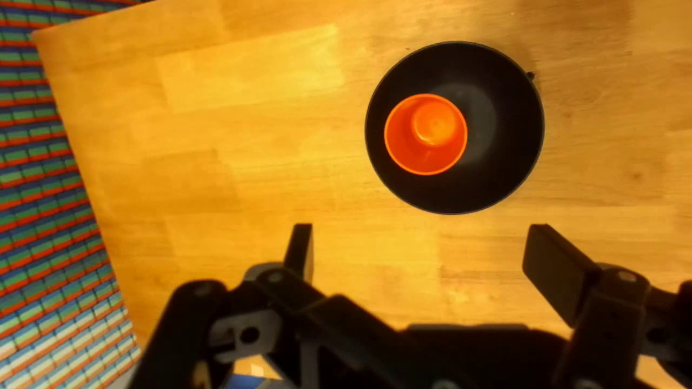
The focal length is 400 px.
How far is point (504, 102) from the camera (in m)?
0.417
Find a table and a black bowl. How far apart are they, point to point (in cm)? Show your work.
Table: pixel (232, 178), depth ≈ 57.0 cm
Black bowl: pixel (503, 157), depth ≈ 42.9 cm
Gap in the image plane ≈ 33.3 cm
Depth gap = 57.0 − 42.9 = 14.1 cm
Total distance = √(gap in the image plane² + depth gap²) = √(33.3² + 14.1²) = 36.2 cm
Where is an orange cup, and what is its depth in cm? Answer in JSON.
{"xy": [426, 135], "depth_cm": 46.1}
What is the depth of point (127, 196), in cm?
64.3
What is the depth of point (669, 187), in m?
0.410
